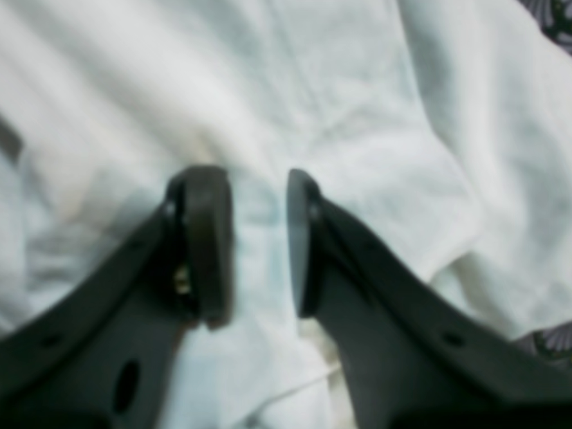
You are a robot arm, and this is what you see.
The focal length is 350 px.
Comparing the point at (79, 63) and the point at (340, 67), the more distant object is the point at (340, 67).
The distance from the camera to the point at (302, 65) comes out to 12 centimeters.
The 3D distance between the point at (340, 67) and the point at (172, 106) comes to 6 centimeters.
The point at (0, 147) lies at a distance from the point at (302, 65) of about 10 centimeters.
In this image, the depth of the point at (74, 28) is roughly 10 centimeters.
From the viewpoint of this photo, the point at (0, 147) is 10 centimeters away.
